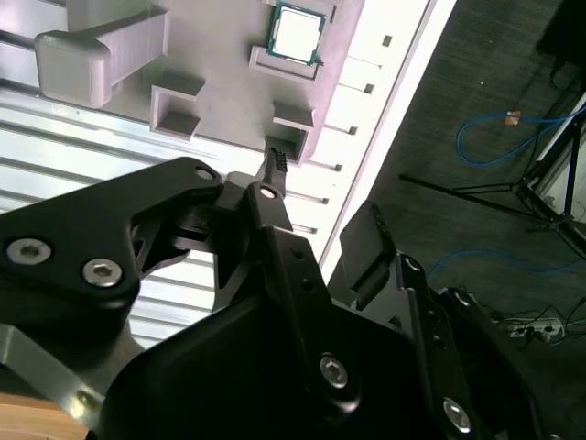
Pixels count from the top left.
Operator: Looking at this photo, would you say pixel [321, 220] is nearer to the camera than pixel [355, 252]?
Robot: No.
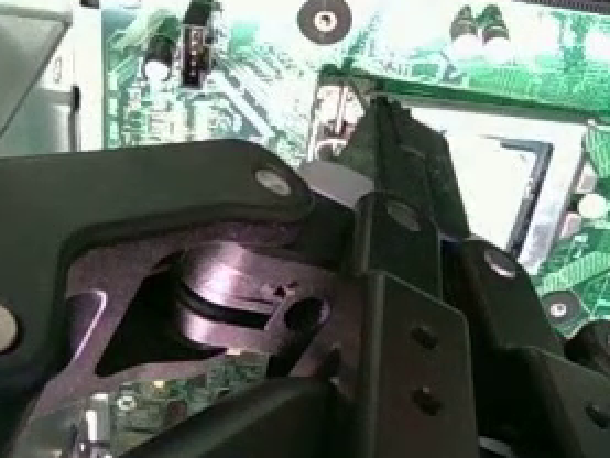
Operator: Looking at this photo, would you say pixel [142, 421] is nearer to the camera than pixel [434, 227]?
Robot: No.
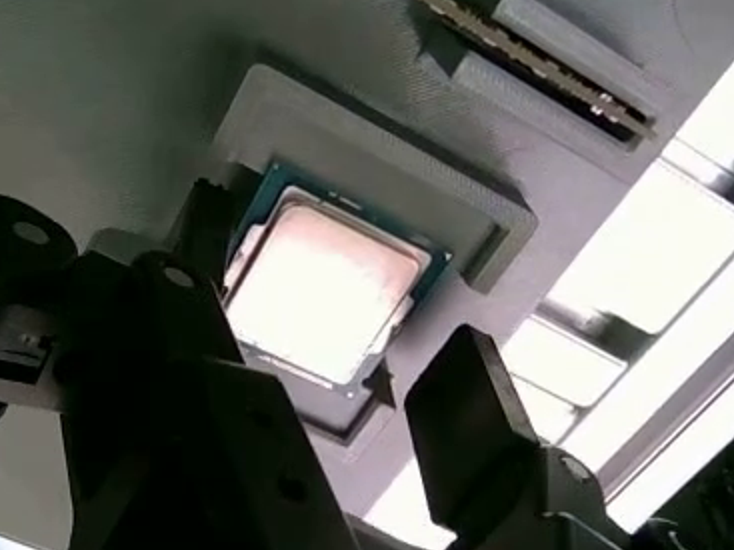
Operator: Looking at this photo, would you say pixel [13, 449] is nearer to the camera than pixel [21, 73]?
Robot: No.
